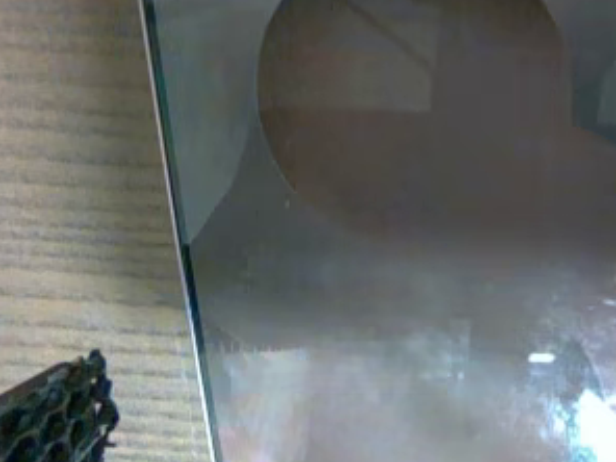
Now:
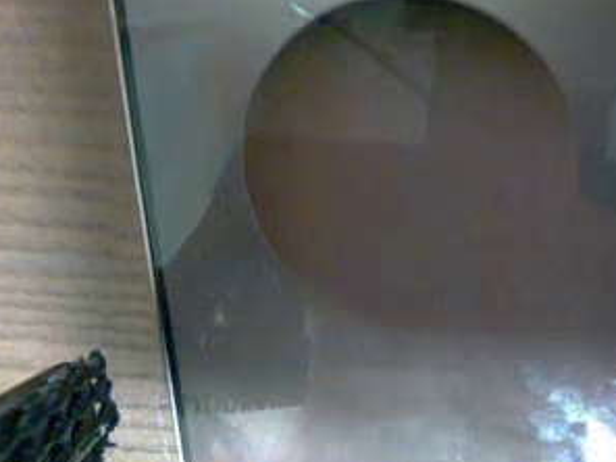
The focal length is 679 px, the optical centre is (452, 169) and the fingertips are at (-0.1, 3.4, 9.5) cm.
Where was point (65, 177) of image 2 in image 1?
[88, 114]
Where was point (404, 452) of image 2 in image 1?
[410, 372]
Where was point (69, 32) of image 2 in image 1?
out of view
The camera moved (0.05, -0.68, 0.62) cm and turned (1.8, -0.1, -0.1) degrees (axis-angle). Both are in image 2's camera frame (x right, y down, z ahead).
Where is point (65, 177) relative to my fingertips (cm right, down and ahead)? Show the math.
Match in image 1: (88, 114)
Lens distortion: small
Corrected for the turn = (88, 114) rotated by (-1.8, 0.1, 0.1) degrees = (90, 135)
Parallax in y = 135 − 177 = -42 px
Pixels from centre = 135 − 169 = -34 px
Depth = (focal length × move down − pixels from centre × move ahead) / parallax = (679 × (-0.68) − (-34) × 0.62) / (-42) = (-461.72 − (-21.08)) / (-42) = -440.64 / (-42) = 10.5 cm
Right of the camera = (x − centre x) × depth / focal length = (65 − 452) × 10.5 / 679 = -6.0 cm
Down from the camera = (y − centre y) × depth / focal length = (177 − 169) × 10.5 / 679 = 0.1 cm
Offset = (right, down, depth) − fingertips = (-6.0, 0.1, 10.5) − (-0.1, 3.4, 9.5) = (-5.9, -3.3, 1.0) cm
Between the fingers? no
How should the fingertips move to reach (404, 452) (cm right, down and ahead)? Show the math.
Match in image 1: (410, 372)
Lens distortion: small
Corrected for the turn = (410, 372) rotated by (-1.8, 0.1, 0.1) degrees = (410, 395)
Parallax in y = 395 − 452 = -57 px
Pixels from centre = 395 − 169 = 226 px
Depth = (focal length × move down − pixels from centre × move ahead) / parallax = (679 × (-0.68) − 226 × 0.62) / (-57) = (-461.72 − 140.12) / (-57) = -601.84 / (-57) = 10.6 cm
Right of the camera = (x − centre x) × depth / focal length = (404 − 452) × 10.6 / 679 = -0.7 cm
Down from the camera = (y − centre y) × depth / focal length = (452 − 169) × 10.6 / 679 = 4.4 cm
Offset = (right, down, depth) − fingertips = (-0.7, 4.4, 10.6) − (-0.1, 3.4, 9.5) = (-0.6, 1.0, 1.1) cm
Between the fingers? maybe
